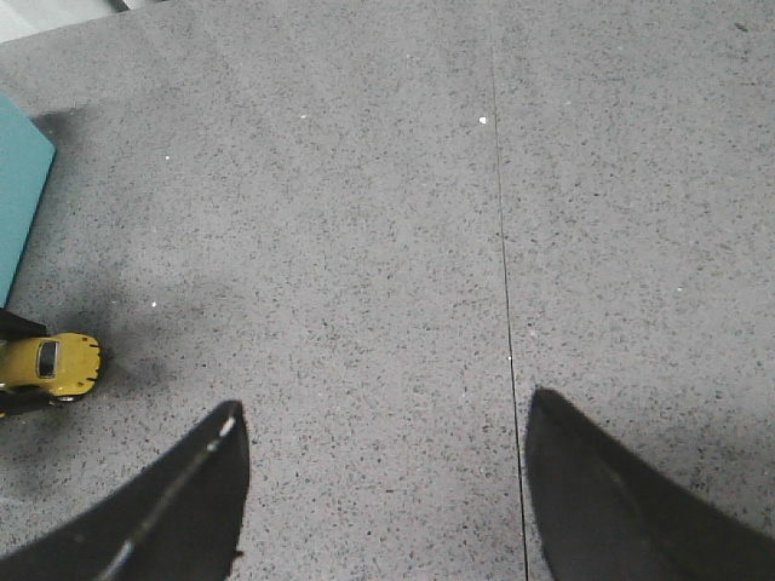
Query: The beetle at pixel column 47, row 362, left or right of the fingertips, and how much?
Result: Looks like 22.8 centimeters to the left.
